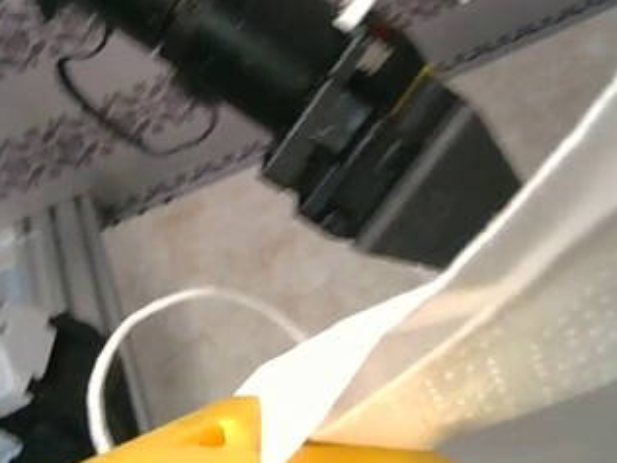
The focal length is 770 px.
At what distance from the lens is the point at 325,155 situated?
0.256 metres

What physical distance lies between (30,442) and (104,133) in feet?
1.235

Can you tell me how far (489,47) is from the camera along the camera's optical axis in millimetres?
917

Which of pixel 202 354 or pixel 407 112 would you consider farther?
pixel 202 354

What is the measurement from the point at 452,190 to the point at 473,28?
0.696m

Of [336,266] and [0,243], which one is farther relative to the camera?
[0,243]

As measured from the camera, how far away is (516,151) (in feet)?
2.438

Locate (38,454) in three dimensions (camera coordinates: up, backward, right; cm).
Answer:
(-14.6, -51.2, -17.8)

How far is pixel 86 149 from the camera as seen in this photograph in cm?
79.8

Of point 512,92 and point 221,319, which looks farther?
point 512,92

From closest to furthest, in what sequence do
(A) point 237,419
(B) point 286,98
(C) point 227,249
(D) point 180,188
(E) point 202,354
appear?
1. (A) point 237,419
2. (B) point 286,98
3. (E) point 202,354
4. (C) point 227,249
5. (D) point 180,188

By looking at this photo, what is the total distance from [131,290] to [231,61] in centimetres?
49.7

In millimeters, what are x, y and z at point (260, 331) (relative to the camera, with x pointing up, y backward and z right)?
(-83, -668, -42)

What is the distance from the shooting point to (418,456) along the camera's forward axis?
79 mm

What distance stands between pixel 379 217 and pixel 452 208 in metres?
0.023

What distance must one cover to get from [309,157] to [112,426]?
1.278 feet

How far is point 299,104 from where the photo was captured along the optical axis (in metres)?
0.269

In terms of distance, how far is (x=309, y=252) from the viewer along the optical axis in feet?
2.345

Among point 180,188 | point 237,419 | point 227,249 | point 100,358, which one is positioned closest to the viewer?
point 237,419

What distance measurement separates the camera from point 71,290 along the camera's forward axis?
74.3cm

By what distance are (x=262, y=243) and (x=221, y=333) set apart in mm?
101

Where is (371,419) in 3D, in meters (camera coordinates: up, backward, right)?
(-0.019, -0.082, 0.006)

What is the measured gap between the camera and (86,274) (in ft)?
2.468
